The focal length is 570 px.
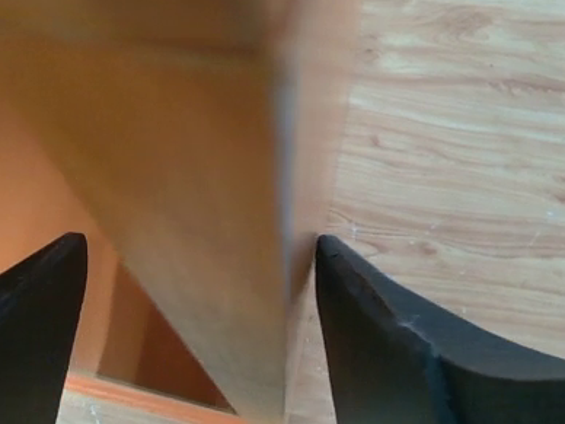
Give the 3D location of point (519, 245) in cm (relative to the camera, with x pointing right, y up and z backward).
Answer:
(14.6, -2.0, -37.0)

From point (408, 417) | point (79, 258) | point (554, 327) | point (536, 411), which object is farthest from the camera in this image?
point (554, 327)

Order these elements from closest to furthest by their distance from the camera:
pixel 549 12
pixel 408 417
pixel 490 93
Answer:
pixel 408 417 < pixel 490 93 < pixel 549 12

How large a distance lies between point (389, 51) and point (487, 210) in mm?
142

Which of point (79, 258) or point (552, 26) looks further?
point (552, 26)

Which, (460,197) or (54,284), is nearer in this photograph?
(54,284)

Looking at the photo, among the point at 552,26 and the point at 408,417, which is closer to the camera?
the point at 408,417

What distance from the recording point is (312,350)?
13.52 inches

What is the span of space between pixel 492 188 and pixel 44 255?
1.073 feet

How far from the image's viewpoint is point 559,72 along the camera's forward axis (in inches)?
16.75

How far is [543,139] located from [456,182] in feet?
0.23

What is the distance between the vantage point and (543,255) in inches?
14.48

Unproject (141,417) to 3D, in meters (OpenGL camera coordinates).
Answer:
(-0.081, -0.118, -0.327)

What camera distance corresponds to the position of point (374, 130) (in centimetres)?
40.5

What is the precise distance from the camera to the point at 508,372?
6.6 cm

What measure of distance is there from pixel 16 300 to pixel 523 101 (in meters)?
0.40

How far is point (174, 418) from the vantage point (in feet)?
1.07

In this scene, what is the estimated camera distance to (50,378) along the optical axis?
0.12m

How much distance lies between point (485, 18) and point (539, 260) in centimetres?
19.7

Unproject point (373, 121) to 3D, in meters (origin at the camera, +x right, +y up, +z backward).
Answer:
(0.064, 0.065, -0.408)

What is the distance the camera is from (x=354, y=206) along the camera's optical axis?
381 mm

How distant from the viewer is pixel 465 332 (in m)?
0.09
